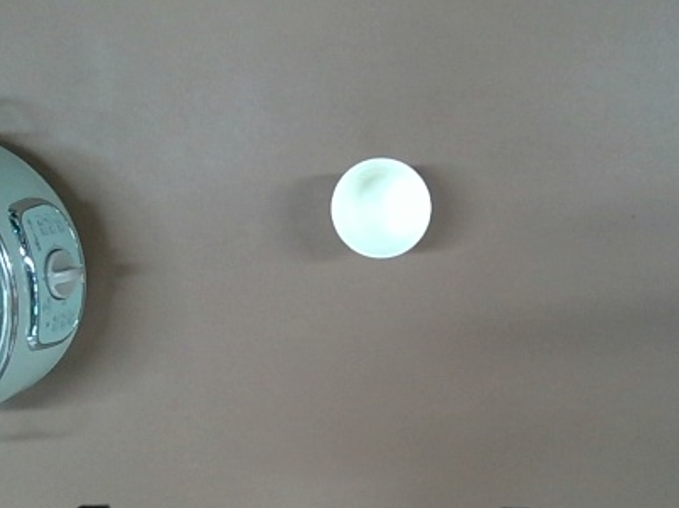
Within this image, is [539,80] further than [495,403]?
No

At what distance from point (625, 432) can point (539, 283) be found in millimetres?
167

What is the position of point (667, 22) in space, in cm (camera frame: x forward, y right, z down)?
(55.7, 27.6, -19.4)

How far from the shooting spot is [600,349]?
23.43 inches

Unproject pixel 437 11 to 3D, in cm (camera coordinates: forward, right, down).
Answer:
(56.9, 8.3, -20.6)

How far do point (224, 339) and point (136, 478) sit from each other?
0.173 meters

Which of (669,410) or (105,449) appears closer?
(669,410)

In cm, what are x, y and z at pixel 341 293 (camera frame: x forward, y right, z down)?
(60.6, 0.2, 3.7)

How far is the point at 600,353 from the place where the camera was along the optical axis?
0.596 meters

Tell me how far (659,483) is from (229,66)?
555 millimetres

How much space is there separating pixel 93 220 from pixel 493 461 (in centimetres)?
43.9

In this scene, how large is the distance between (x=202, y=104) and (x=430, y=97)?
0.201 metres

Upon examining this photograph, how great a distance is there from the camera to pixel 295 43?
0.580 metres

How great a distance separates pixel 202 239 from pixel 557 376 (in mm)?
353

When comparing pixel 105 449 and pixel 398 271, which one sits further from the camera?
pixel 105 449

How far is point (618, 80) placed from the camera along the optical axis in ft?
1.857

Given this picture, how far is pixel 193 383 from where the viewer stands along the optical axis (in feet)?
2.052

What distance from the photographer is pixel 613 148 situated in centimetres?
57.3

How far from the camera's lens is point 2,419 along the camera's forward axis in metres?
0.643

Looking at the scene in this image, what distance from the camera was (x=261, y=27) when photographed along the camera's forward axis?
58.0 centimetres

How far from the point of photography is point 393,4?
571 mm
